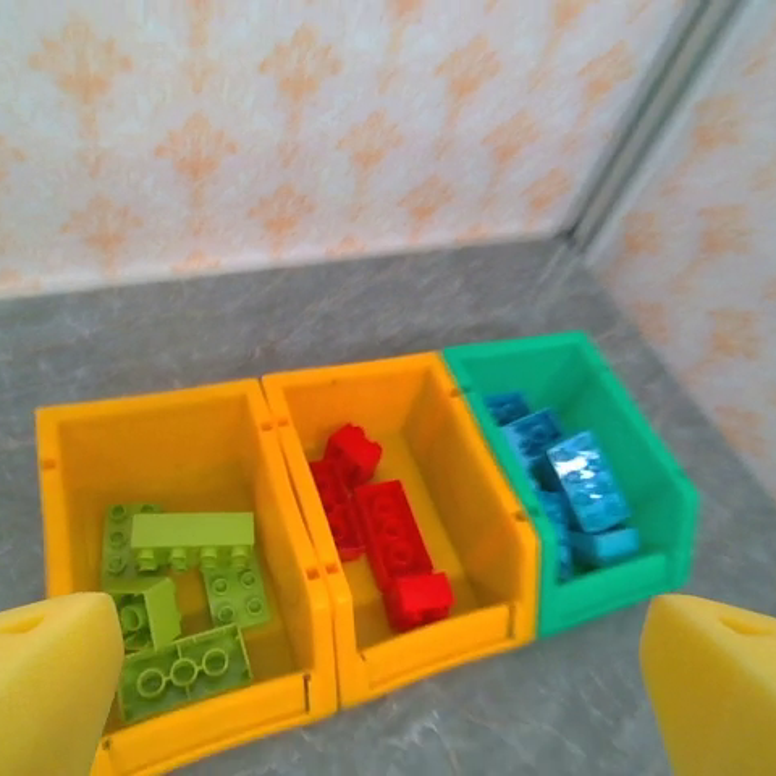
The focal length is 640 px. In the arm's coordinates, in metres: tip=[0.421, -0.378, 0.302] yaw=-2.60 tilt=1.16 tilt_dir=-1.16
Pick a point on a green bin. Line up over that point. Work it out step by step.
Green bin: at (527, 345)
Spot straight below the gripper: below the image
Offset right in the image ~ 0.161 m
Offset up in the image ~ 0.274 m
Image right, in the arm's axes = (cos(yaw), sin(yaw)) = (cos(-2.60), sin(-2.60)) = (-0.857, -0.516)
Image up, in the arm's axes = (-sin(yaw), cos(yaw)) = (0.516, -0.857)
Move = offset right * image right + offset up * image up = 0.161 * (-0.857, -0.516) + 0.274 * (0.516, -0.857) = (0.003, -0.318) m
Goal = tip + move = (0.421, -0.378) + (0.003, -0.318) = (0.424, -0.696) m
Distance to move = sqrt(0.003**2 + (-0.318)**2) = 0.318 m
Lined up before moving (within 0.02 m)? 0.318 >= 0.02, so no
